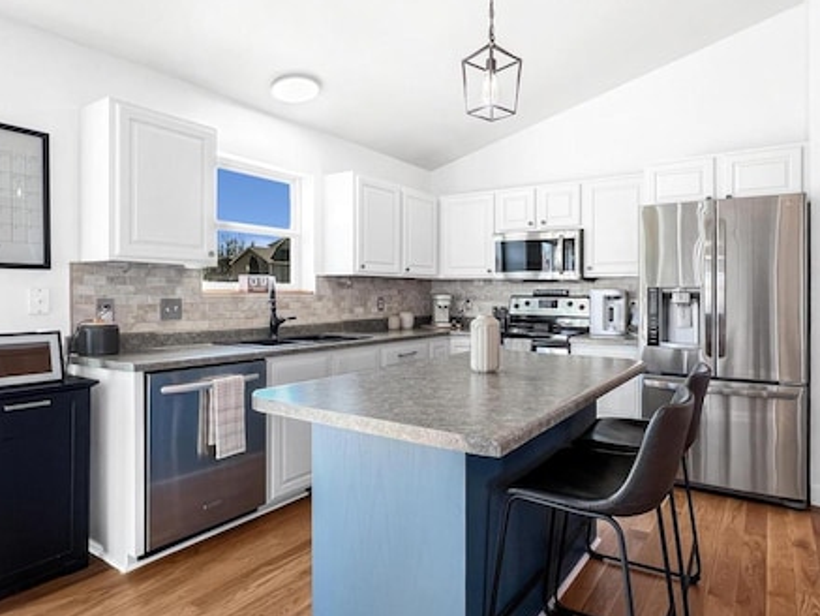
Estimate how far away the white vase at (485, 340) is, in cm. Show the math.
Edge pixels: (485, 314), (485, 373)
Physical size ≈ 23.6 cm
Size in pixels = 373 - 314 = 59 px
Focal length ≈ 570 px
Depth = focal length × physical size / size in pixels = 570 × 23.6 / 59 = 228.0 cm
